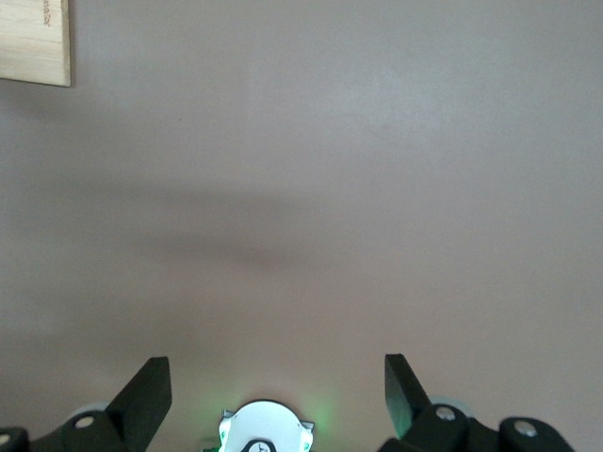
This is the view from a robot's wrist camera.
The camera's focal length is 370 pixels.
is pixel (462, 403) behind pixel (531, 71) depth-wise yes
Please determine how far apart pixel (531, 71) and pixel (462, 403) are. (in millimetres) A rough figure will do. approx. 594 mm
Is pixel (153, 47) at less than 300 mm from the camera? no
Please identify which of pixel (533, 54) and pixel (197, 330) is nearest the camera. pixel (533, 54)
